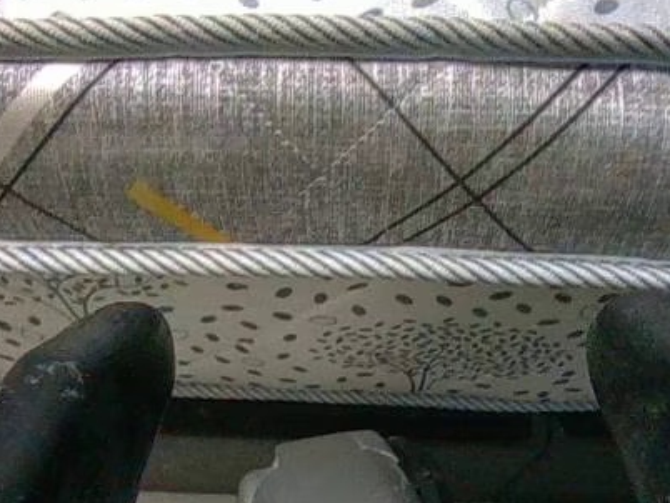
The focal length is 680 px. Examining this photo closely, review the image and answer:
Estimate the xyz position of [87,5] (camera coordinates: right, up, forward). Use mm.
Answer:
(-72, 71, 202)

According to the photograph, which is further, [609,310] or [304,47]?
[304,47]

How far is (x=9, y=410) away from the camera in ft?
0.212

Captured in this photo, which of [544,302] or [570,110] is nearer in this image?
[570,110]

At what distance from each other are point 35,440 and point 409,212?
15.3 cm

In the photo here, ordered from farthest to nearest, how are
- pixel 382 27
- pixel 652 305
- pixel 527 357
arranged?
pixel 527 357, pixel 382 27, pixel 652 305

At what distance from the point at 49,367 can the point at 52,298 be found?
7.17 inches

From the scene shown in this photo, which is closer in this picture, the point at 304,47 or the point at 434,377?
the point at 304,47

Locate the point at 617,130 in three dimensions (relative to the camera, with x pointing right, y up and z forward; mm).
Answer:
(77, 33, 185)

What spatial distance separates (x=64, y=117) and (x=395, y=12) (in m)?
0.099

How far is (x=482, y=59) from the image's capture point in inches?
7.30

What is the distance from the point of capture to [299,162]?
0.646ft

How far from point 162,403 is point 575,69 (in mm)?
146

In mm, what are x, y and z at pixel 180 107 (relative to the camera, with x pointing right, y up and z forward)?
(-43, 40, 192)

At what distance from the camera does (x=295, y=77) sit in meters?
0.189

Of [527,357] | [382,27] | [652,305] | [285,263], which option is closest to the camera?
[652,305]

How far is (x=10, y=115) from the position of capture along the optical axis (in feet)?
0.644

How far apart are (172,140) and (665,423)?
0.155 metres

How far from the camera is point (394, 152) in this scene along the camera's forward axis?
0.192 meters

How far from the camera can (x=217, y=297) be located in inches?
9.30

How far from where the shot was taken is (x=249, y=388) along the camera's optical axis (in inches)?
12.64

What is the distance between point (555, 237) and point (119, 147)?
132 mm

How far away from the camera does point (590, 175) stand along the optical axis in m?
0.192
